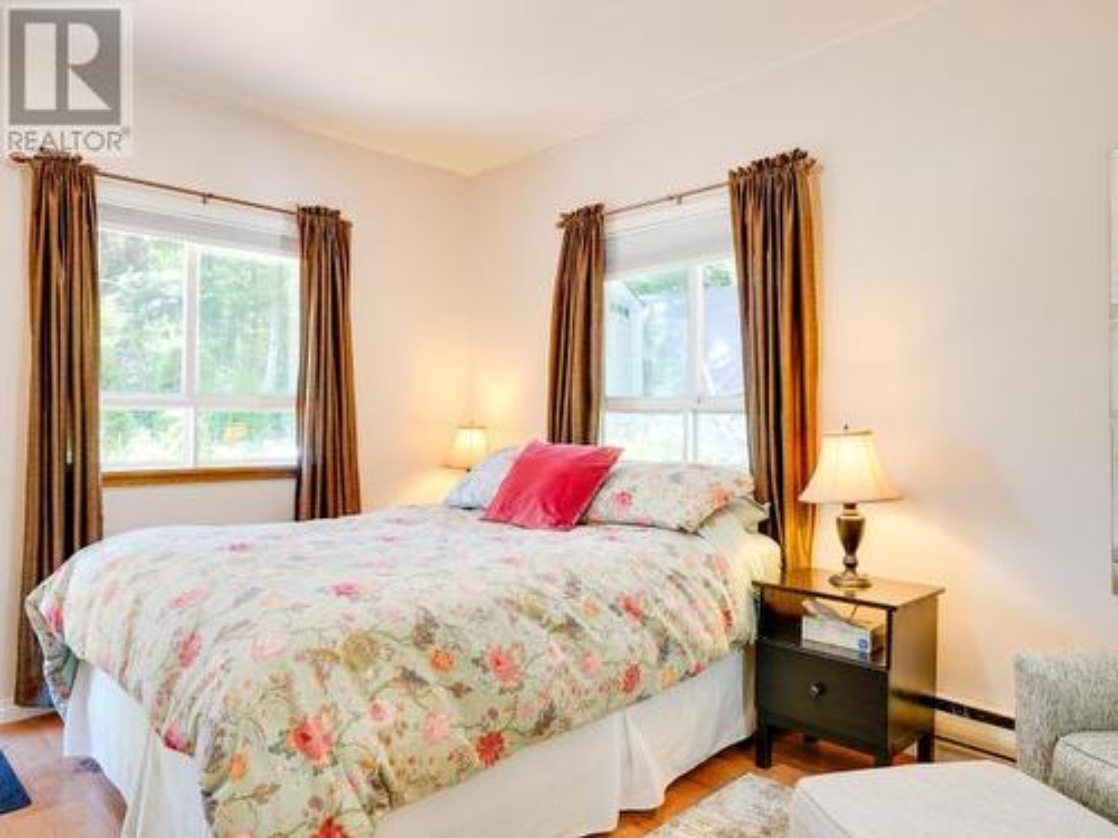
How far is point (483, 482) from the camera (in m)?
3.309
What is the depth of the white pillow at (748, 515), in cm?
288.1
